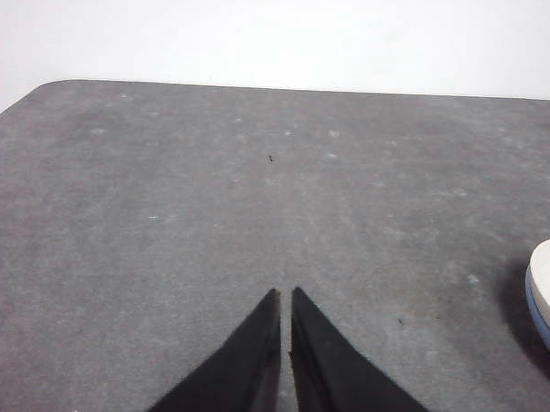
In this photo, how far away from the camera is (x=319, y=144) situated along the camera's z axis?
1.735ft

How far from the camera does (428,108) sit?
68.2 cm

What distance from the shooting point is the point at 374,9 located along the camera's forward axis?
0.663 m

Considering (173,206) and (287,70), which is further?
(287,70)

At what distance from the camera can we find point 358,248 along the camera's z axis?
13.64 inches

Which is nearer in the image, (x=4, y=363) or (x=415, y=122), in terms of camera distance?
(x=4, y=363)

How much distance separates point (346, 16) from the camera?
0.667 m

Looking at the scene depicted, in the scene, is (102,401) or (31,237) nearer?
(102,401)

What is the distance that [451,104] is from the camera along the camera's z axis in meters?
0.705

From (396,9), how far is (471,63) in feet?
0.583

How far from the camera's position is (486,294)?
309 millimetres

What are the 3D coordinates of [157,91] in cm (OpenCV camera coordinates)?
(-18.7, -18.4, 66.4)

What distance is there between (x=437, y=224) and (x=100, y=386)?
0.304 metres

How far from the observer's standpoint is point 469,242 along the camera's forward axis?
1.194 feet

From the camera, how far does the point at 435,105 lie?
0.694 metres

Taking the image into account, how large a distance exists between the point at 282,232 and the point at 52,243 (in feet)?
0.604

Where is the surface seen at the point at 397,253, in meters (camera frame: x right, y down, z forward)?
(0.103, 0.040, 0.344)

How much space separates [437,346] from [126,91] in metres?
0.581

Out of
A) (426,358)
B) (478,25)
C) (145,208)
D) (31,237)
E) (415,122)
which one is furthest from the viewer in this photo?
(478,25)

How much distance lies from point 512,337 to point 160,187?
0.325 metres

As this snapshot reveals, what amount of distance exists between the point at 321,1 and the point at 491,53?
12.65 inches

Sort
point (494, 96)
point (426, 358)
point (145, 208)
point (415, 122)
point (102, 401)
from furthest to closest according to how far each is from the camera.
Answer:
point (494, 96) → point (415, 122) → point (145, 208) → point (426, 358) → point (102, 401)

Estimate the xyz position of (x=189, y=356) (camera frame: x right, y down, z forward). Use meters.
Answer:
(-0.051, 0.090, 0.250)
